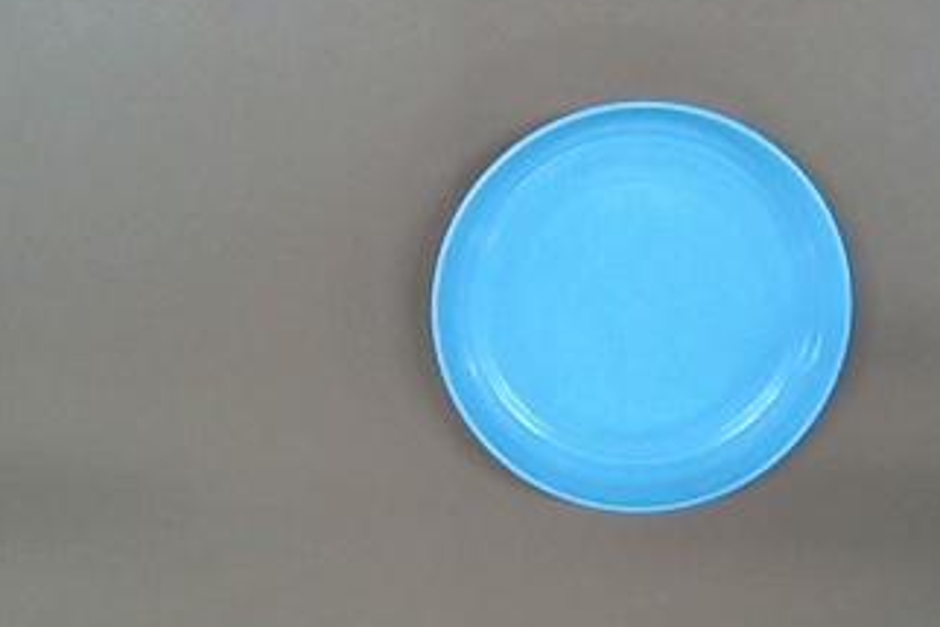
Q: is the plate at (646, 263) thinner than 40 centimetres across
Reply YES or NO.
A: YES.
